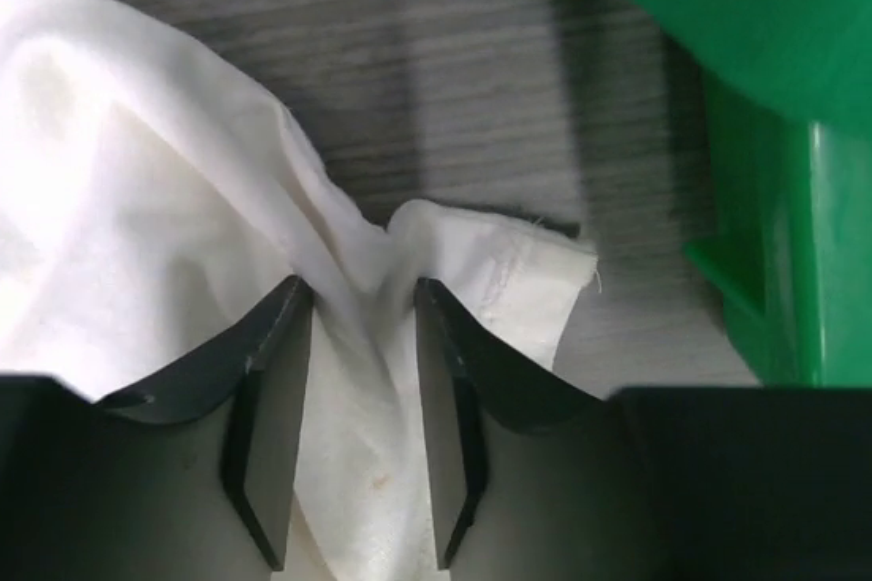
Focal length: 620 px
[request] Give me the side offset to the cream-white t-shirt located at (x=68, y=201), measured from the fingertips. In inches, please.
[reply] left by 2.6 inches
[request] my fingertips and the rigid green tray located at (x=796, y=265), less than 3 inches apart? Reply YES or NO.
[reply] NO
[request] Would the hand remain short of the cream-white t-shirt located at (x=68, y=201) following a 0.99 inches forward move along its axis? Reply YES or NO.
[reply] NO
